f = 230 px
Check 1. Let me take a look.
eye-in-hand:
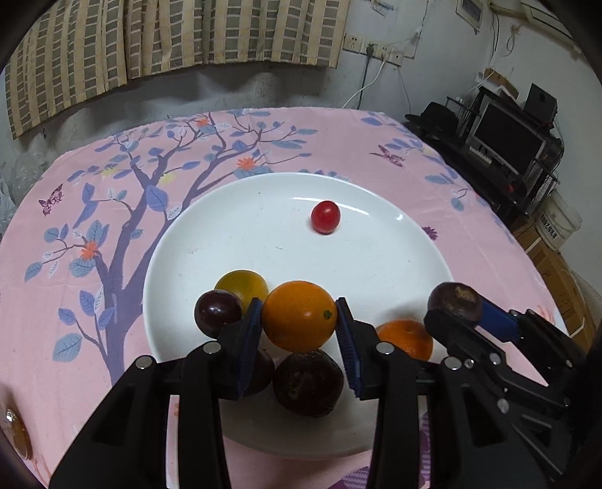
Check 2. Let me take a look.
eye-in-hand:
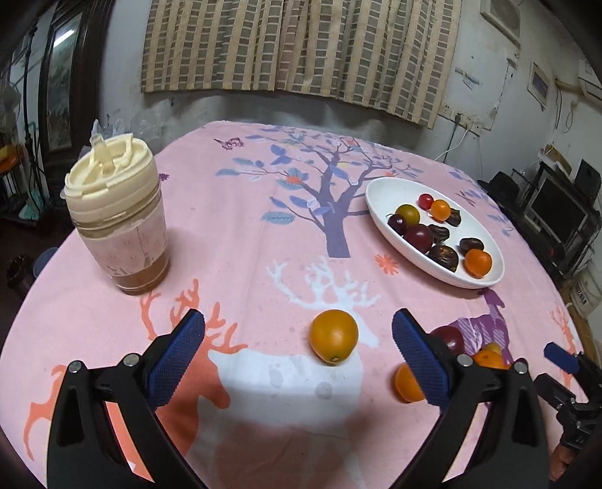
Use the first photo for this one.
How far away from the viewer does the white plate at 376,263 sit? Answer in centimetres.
21.5
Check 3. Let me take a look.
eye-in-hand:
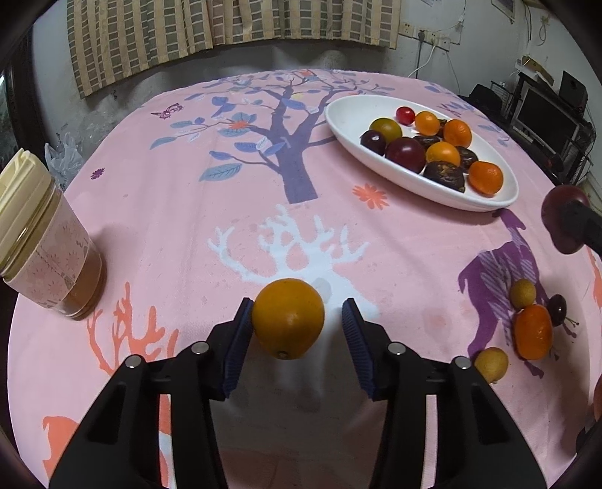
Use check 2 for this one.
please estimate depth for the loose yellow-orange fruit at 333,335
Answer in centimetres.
15.0
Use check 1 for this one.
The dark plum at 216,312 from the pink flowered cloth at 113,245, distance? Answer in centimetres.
17.0
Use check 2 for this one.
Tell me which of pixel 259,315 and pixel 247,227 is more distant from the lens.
pixel 247,227
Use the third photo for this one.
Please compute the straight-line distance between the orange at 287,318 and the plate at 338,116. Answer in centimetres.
24.7
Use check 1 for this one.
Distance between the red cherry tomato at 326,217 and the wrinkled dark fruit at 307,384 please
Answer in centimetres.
14.6
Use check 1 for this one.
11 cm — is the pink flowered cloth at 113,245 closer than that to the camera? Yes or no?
no
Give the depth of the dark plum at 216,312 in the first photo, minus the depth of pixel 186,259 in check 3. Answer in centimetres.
-3.3
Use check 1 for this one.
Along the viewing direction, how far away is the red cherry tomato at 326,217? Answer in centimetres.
21.4
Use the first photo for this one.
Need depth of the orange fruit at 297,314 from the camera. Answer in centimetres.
10.4
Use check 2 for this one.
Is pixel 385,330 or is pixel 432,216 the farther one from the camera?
pixel 432,216
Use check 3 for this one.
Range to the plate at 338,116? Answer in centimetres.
24.7
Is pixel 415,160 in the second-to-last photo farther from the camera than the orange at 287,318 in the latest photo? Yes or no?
yes
